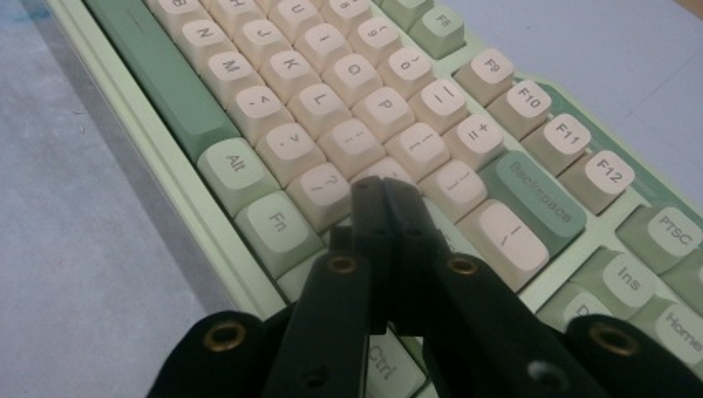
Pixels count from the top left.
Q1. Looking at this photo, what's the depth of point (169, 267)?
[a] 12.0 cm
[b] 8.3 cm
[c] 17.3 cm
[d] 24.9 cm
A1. [a]

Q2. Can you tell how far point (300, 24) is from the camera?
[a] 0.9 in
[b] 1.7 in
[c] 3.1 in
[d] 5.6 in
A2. [d]

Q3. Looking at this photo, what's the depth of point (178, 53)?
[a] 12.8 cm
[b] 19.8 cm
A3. [a]

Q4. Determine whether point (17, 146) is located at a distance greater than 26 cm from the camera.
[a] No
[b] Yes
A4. [a]

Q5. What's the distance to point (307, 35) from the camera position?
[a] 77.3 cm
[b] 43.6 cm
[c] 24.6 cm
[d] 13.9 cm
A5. [d]

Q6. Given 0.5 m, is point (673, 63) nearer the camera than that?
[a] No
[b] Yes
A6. [b]

